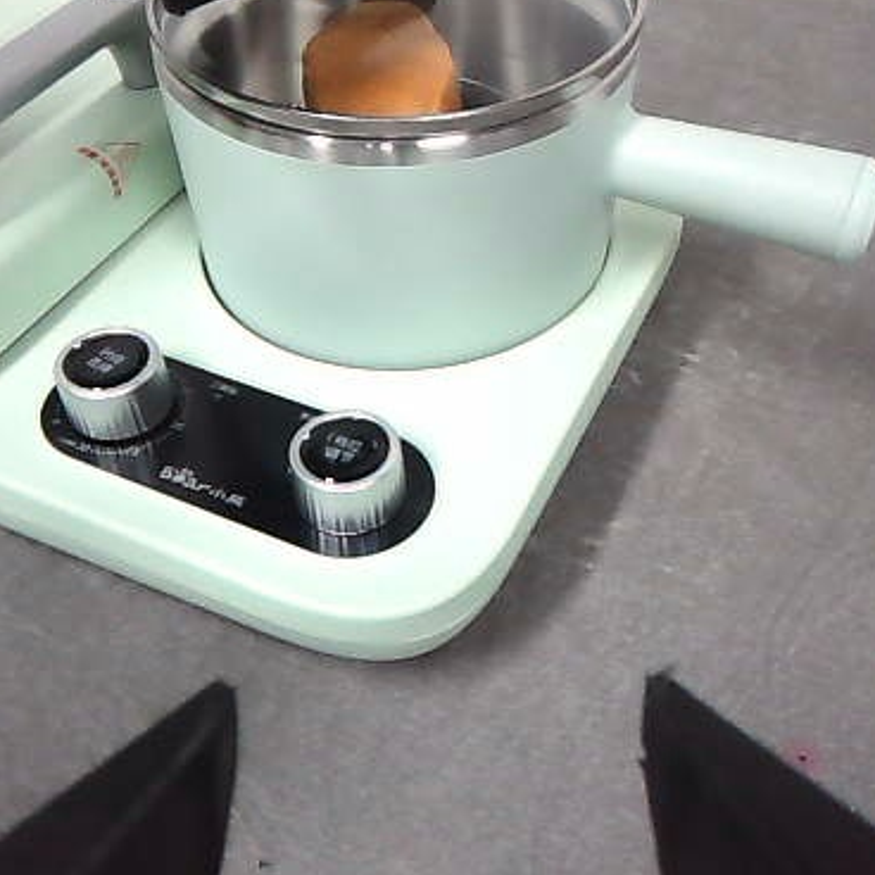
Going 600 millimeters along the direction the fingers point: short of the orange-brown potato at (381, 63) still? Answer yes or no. No.
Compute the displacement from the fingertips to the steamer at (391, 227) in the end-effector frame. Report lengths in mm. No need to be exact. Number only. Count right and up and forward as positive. (-13, 22, 214)
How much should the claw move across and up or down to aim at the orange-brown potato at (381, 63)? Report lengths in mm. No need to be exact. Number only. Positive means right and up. (-16, 66)
